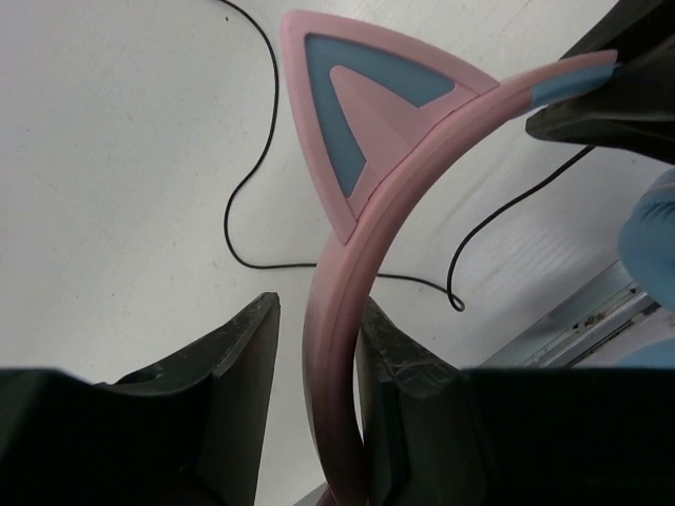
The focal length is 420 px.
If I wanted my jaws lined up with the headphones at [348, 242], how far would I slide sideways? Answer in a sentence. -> To line the gripper up with the headphones at [348, 242], it needs to move 0.4 inches to the right.
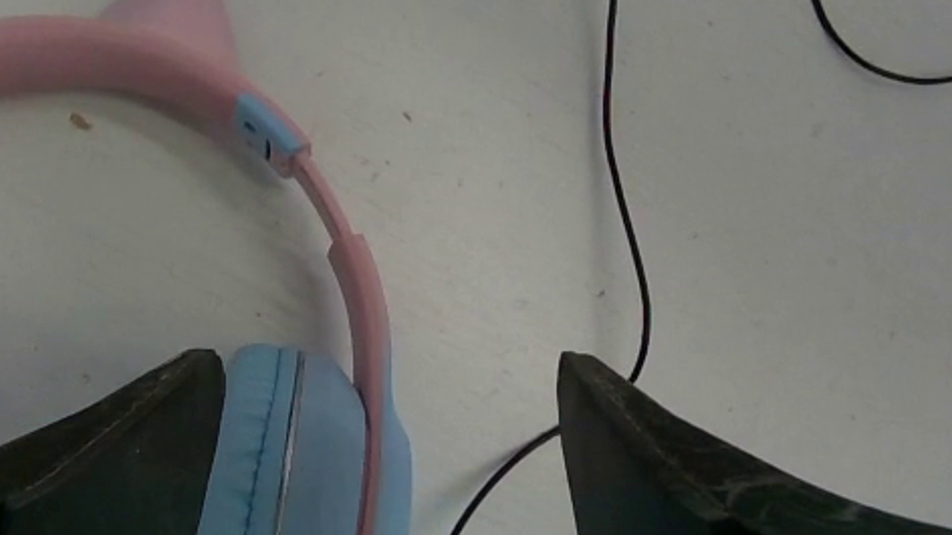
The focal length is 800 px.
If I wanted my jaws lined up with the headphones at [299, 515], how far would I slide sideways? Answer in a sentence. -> To line the gripper up with the headphones at [299, 515], it needs to move 0.9 inches to the left.
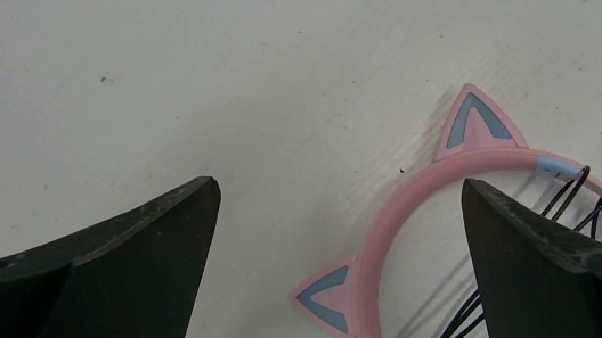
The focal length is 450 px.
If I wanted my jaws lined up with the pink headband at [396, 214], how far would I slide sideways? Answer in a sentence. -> To line the gripper up with the pink headband at [396, 214], it needs to move 1.2 inches to the right.
